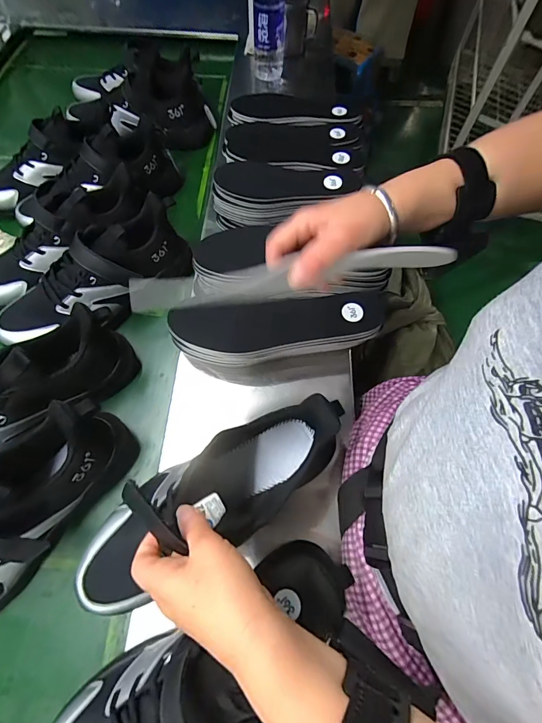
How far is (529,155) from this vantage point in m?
0.290

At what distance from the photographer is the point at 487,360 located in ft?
0.672

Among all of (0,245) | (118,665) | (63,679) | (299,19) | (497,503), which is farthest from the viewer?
(299,19)

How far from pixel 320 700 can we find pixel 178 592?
97mm

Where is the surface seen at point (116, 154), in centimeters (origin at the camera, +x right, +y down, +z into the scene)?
(-24.4, -32.9, 54.0)

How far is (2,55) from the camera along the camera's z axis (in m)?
0.778

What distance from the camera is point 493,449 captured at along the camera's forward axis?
0.199m

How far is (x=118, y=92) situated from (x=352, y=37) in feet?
3.790

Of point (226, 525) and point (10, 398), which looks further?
point (10, 398)

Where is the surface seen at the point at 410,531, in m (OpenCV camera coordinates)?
(0.095, 0.113, 0.256)

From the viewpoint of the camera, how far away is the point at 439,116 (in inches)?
71.44

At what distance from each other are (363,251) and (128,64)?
2.225 ft

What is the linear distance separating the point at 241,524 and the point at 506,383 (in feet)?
0.744

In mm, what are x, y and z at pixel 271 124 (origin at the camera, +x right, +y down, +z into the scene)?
(0, -420, 598)

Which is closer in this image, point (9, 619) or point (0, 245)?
point (9, 619)

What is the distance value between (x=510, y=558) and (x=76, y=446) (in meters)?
0.378

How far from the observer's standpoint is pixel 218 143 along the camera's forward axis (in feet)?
2.219

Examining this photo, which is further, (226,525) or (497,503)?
(226,525)

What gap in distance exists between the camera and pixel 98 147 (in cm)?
52.6

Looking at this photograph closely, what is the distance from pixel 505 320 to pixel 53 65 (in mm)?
1070

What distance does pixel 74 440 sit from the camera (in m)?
0.381

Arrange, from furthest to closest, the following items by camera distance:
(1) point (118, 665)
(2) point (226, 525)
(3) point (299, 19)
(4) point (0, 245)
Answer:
1. (3) point (299, 19)
2. (4) point (0, 245)
3. (1) point (118, 665)
4. (2) point (226, 525)

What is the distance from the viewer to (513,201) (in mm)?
318
